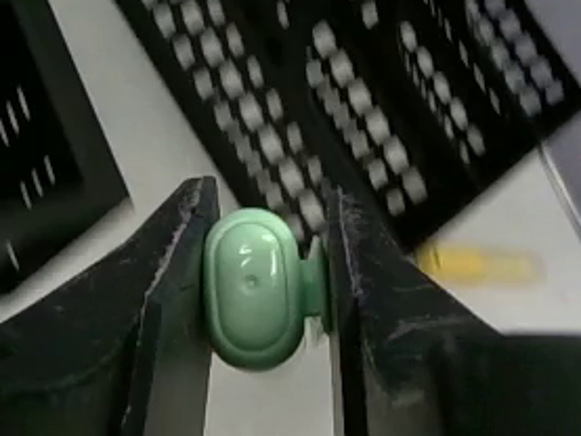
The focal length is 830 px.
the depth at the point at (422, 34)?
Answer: Estimated at 22.6 inches.
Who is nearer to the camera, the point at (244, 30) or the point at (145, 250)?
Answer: The point at (145, 250) sits closer.
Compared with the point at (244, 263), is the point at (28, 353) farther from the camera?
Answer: No
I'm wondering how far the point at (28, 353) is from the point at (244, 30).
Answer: About 14.2 inches, straight-line.
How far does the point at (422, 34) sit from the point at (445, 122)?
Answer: It comes to 2.6 inches.
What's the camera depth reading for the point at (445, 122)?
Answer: 22.0 inches, roughly.
